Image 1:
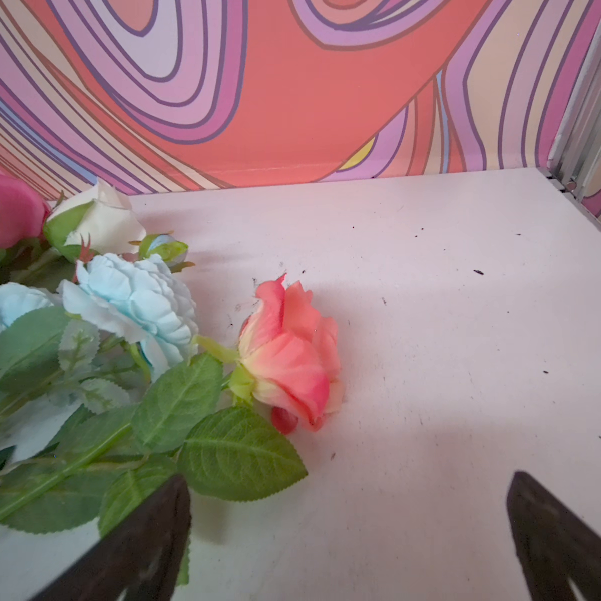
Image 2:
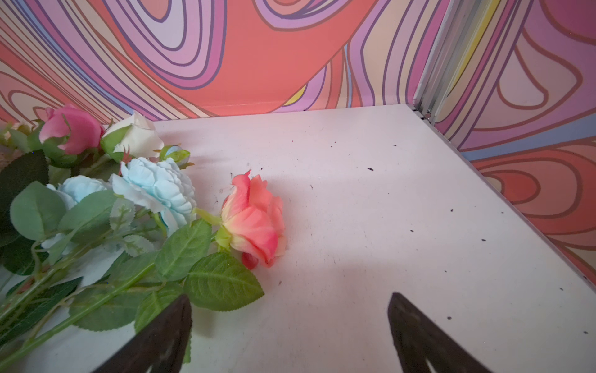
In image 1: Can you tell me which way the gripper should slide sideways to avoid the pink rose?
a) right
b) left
a
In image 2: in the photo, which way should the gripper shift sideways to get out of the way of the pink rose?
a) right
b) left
a
